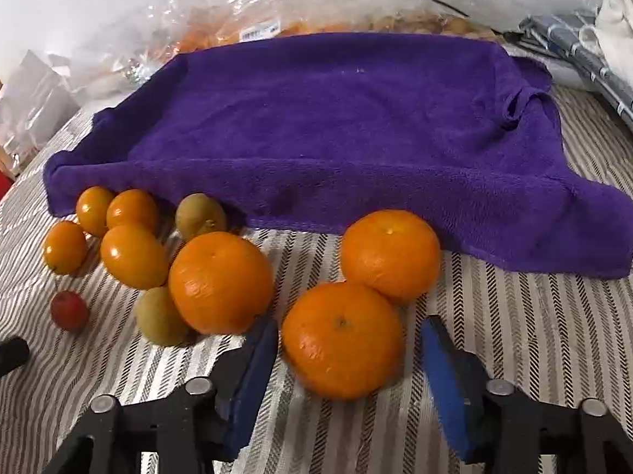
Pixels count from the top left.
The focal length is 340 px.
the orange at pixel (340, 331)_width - 39 mm
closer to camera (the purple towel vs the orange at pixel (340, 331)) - The orange
